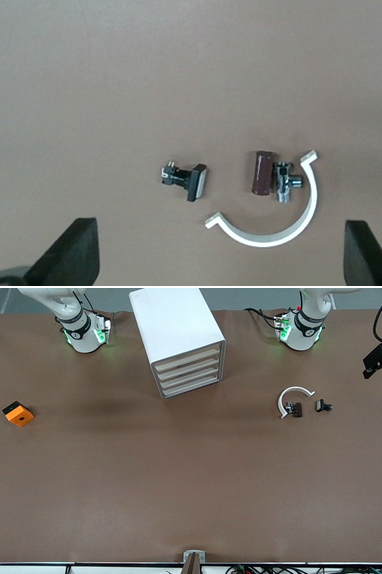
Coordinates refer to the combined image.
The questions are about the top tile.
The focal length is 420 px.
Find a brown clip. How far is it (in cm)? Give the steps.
Position in the image: (260, 172)
Opposite edges: (262, 194), (267, 151)
Span in the image = √((267 − 262)² + (194 − 151)²) = 43 px
Real span ≈ 6.4 cm
Distance = focal length × real span ÷ span in the image = 420 × 6.4 ÷ 43 = 62.5 cm
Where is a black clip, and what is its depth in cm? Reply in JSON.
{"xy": [188, 181], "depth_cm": 62.3}
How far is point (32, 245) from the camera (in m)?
0.661
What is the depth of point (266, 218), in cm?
64.6
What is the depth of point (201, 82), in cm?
62.6
